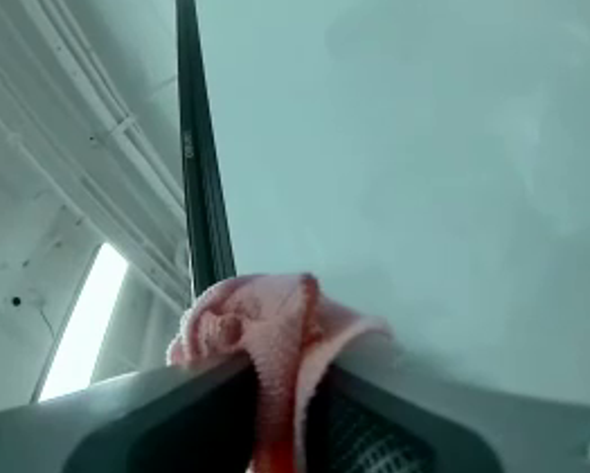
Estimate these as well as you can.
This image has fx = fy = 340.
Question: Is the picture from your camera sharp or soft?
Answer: It is rather soft and slightly blurry, with little fine detail.

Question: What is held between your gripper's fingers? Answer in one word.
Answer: Cloth

Question: Looking at this photo, is the spot at (487,3) or the spot at (59,203) farther from where the picture was taken?
Answer: The spot at (59,203).

Question: camera distance: the spot at (566,55) less than the pink cloth at (257,341)? True or false?
Answer: False.

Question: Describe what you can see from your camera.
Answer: My dark gripper fingers are at the bottom of the view, with a crumpled pink cloth between them. Behind it is a large, pale blue-green surface with a dark strip along its left edge. On the left, there is a pale ceiling with pipes or beams and a bright, long light.

